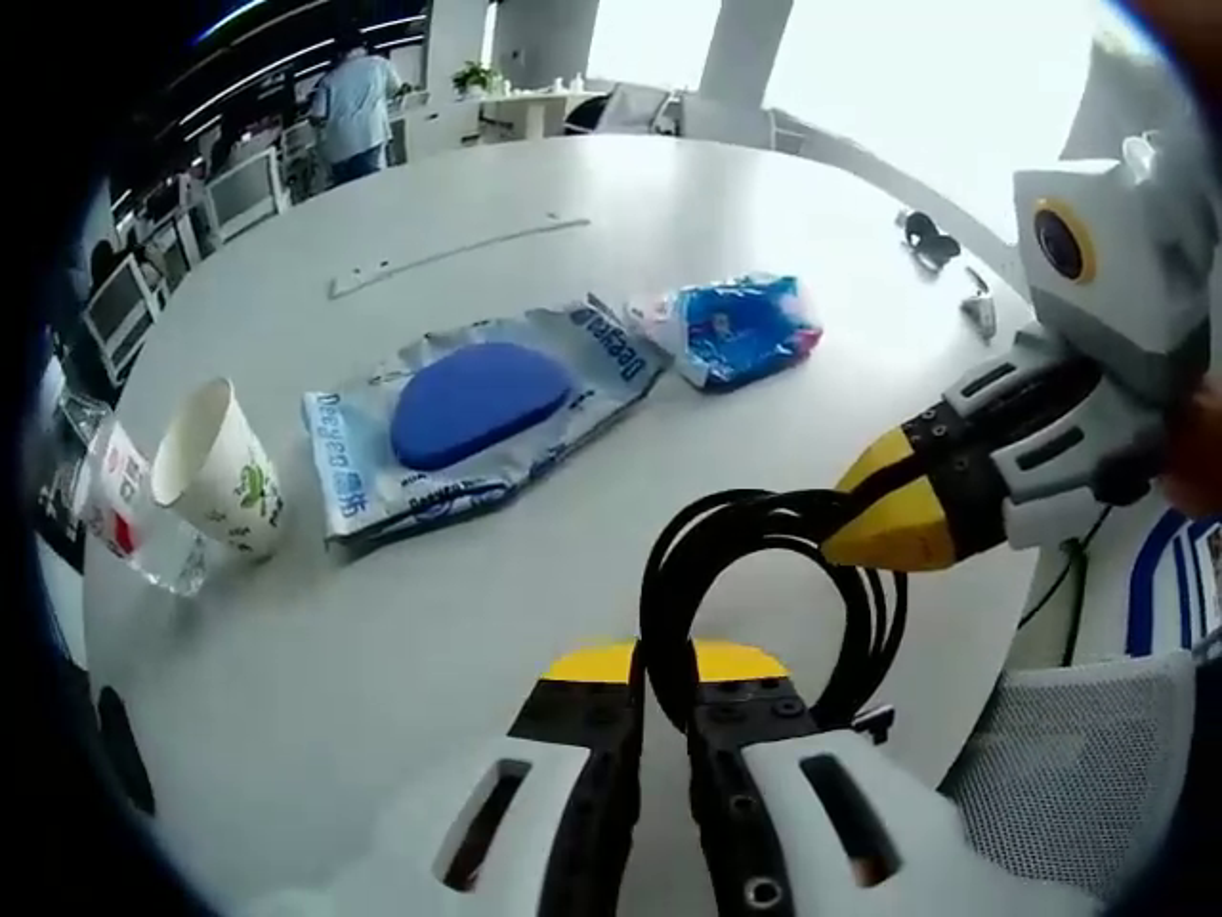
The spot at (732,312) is 2.1 cm above the tabletop.
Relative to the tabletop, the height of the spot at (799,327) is 1.8 cm.
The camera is 18.0 cm above the tabletop.
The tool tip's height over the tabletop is 5.0 cm.
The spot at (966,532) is 11.1 cm above the tabletop.
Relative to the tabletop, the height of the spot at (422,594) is 0.0 cm.
